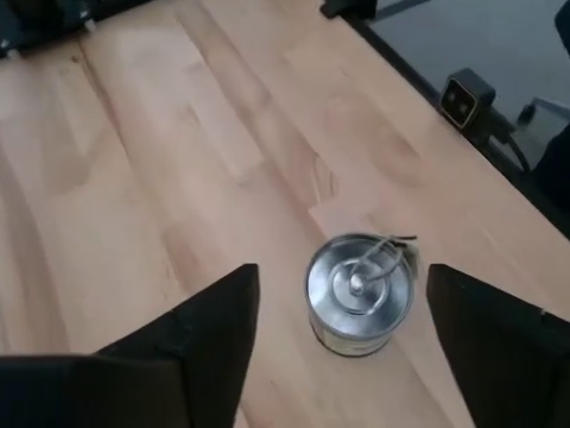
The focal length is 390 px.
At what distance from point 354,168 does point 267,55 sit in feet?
0.697

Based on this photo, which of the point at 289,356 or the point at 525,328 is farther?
the point at 289,356

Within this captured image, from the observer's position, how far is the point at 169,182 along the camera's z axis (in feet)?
1.410

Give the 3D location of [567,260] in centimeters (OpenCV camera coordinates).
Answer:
(26.7, 4.4, 34.3)

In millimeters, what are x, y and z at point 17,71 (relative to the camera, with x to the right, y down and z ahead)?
(-360, -192, 543)

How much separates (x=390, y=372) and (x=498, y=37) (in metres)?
1.559

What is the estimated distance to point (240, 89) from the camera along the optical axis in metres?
0.487

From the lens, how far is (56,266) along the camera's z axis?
395 millimetres

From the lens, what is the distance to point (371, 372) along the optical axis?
0.316m

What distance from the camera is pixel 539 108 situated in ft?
4.187

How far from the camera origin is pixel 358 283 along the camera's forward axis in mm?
260

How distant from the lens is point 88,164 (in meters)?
0.453

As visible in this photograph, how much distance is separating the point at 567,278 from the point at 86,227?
18.74 inches

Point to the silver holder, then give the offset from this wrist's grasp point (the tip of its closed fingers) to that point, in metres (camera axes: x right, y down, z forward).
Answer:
[362, 293], offset (0.035, 0.033, 0.149)

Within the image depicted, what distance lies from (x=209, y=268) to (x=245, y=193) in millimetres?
88

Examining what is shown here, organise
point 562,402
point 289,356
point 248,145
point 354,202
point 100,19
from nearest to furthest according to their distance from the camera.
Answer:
point 562,402, point 289,356, point 354,202, point 248,145, point 100,19

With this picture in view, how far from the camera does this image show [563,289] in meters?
0.331

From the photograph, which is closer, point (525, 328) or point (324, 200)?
point (525, 328)
